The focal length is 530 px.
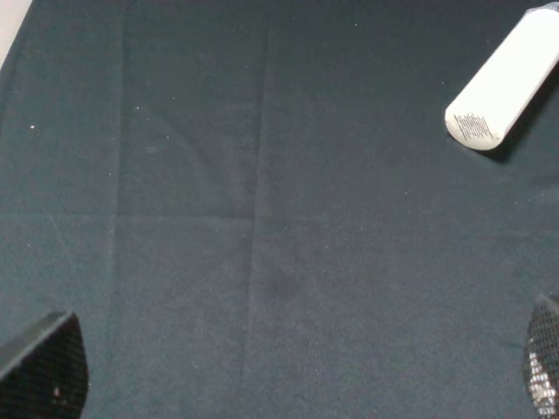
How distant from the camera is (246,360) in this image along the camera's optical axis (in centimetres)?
34.8

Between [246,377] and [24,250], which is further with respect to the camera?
[24,250]

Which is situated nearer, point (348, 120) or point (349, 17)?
point (348, 120)

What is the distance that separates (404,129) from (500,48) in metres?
0.111

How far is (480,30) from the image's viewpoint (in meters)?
0.532

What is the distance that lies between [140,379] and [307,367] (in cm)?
10.7

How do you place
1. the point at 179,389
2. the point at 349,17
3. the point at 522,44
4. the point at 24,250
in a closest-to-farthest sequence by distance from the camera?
the point at 179,389 < the point at 24,250 < the point at 522,44 < the point at 349,17

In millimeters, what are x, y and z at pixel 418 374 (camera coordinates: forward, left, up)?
(349, -91, -109)

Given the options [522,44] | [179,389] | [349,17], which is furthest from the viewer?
[349,17]

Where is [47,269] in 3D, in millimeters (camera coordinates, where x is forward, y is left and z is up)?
(376, 162, -44)

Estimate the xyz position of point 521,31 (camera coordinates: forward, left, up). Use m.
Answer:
(0.470, -0.212, 0.153)

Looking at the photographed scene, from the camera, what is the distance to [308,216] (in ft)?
1.342

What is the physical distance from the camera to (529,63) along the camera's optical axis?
45.1cm

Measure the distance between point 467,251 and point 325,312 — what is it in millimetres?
120

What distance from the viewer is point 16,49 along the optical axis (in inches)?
19.29

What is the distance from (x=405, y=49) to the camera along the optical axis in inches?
20.21

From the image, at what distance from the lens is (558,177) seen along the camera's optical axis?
1.438 feet

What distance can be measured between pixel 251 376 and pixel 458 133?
0.261 metres

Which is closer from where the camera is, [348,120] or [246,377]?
[246,377]

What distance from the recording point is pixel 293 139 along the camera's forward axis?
1.473 feet

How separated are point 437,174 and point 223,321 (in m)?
0.211

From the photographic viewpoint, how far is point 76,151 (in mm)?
432

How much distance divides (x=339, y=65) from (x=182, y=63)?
0.146 m
